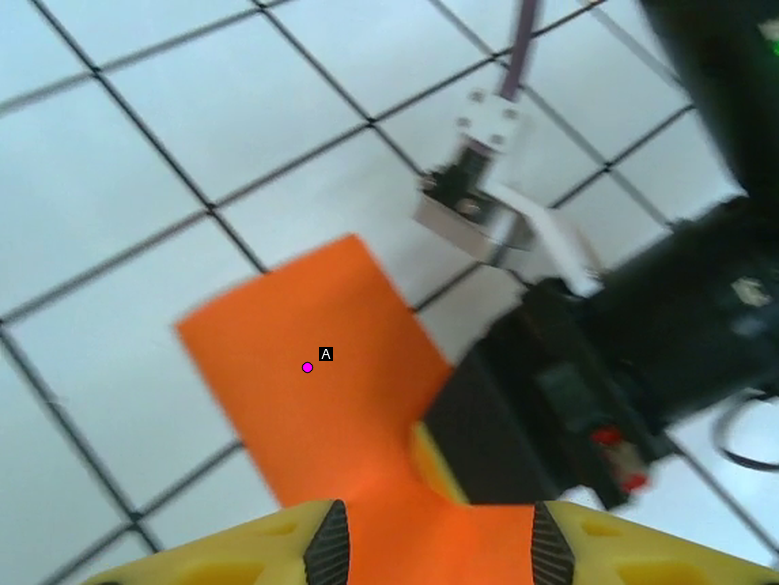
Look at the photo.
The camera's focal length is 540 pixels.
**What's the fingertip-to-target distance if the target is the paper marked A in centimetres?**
15.5 centimeters.

